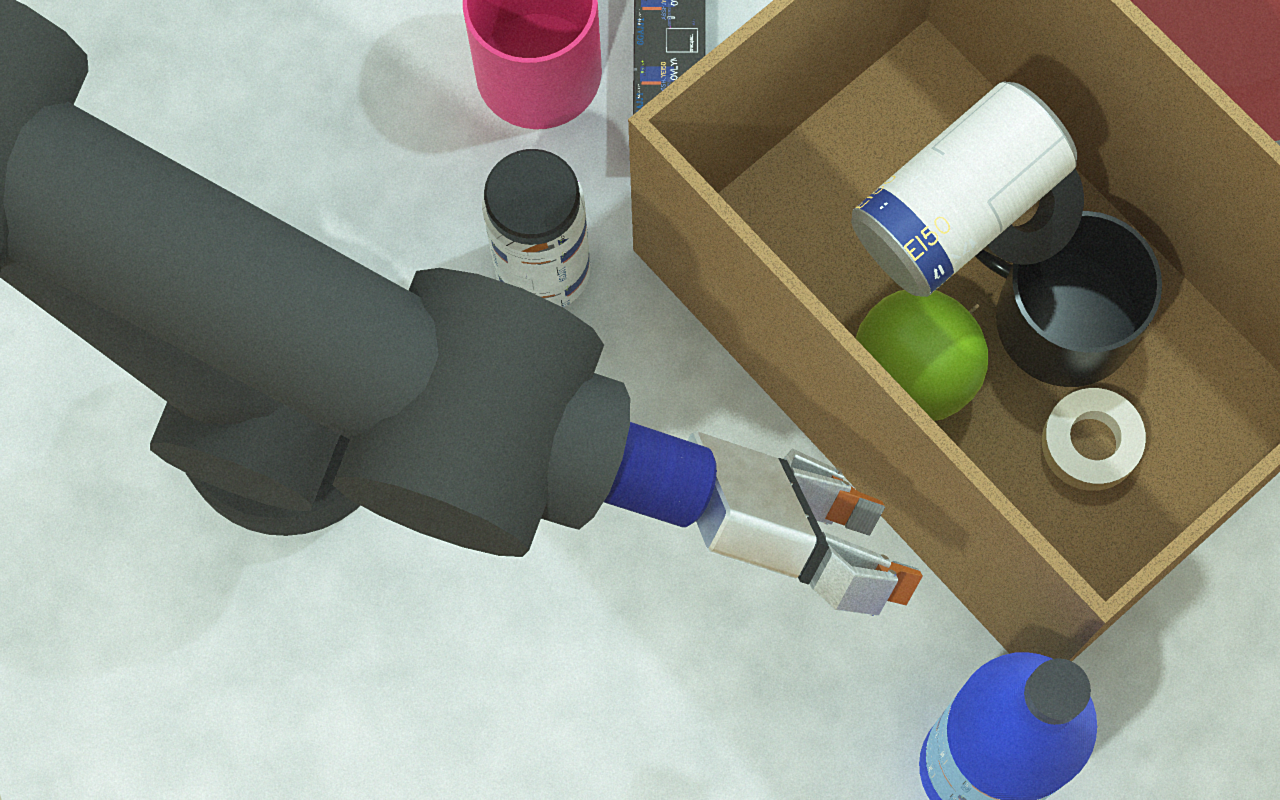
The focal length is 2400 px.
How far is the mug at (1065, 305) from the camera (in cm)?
147.9
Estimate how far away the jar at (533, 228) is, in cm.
143.0
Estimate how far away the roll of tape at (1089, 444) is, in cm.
154.5
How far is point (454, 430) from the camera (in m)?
1.14
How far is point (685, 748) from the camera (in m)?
1.46
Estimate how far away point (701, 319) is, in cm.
152.9
